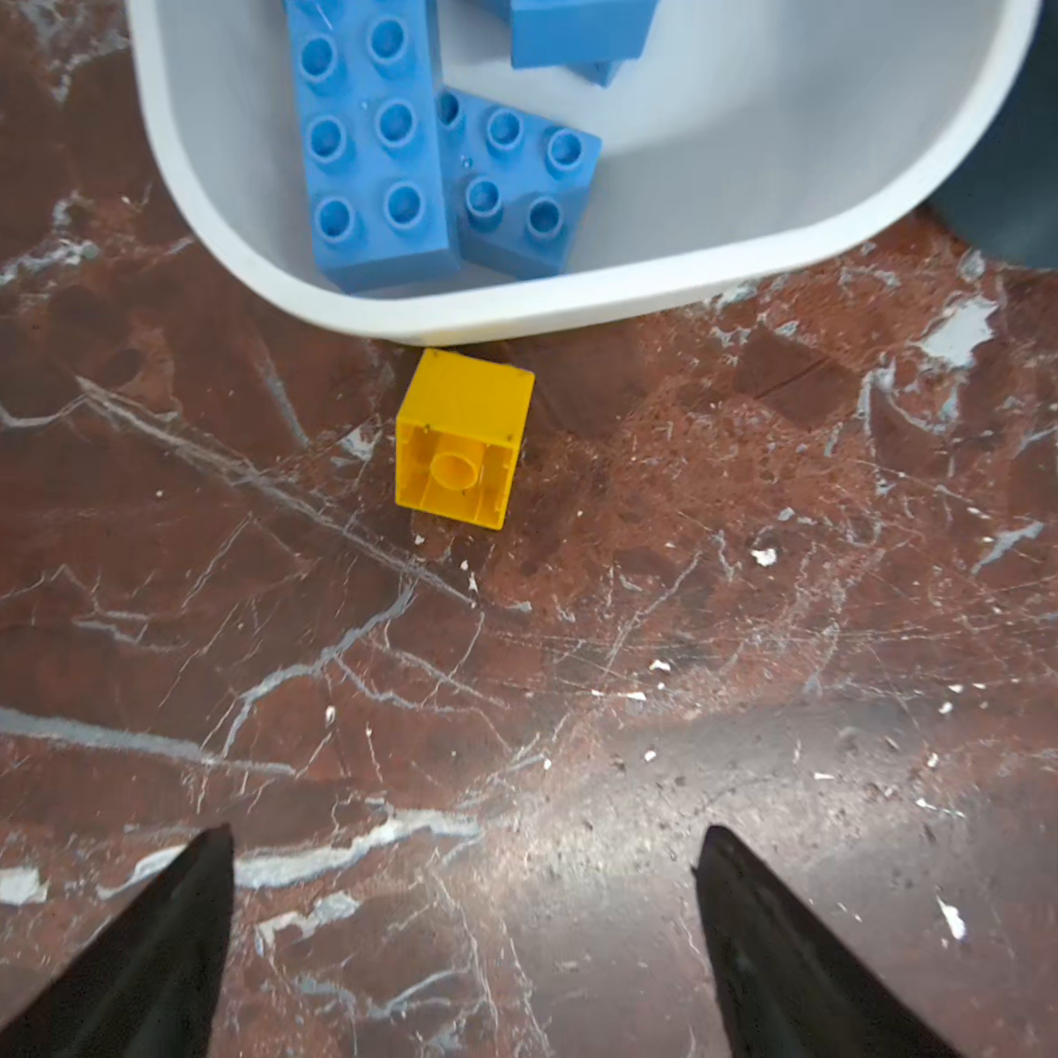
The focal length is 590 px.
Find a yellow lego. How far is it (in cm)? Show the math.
Location: (470, 398)
Edges: (397, 425), (519, 451)
Size in the image = sqrt((519 - 397)**2 + (451 - 425)**2) = 125 px
Physical size ~ 3.2 cm
Depth = focal length * physical size / size in the image = 590 * 3.2 / 125 = 15.1 cm
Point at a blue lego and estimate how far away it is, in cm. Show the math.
Location: (364, 46)
Edges: (303, 148), (439, 134)
Size in the image = sqrt((439 - 303)**2 + (148 - 134)**2) = 137 px
Physical size ~ 3.0 cm
Depth = focal length * physical size / size in the image = 590 * 3.0 / 137 = 12.9 cm
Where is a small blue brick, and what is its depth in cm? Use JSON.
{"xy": [523, 163], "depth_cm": 15.1}
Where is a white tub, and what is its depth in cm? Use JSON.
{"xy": [787, 119], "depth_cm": 15.8}
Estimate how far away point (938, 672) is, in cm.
17.0
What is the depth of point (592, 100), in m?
0.17
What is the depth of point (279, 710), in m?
0.19
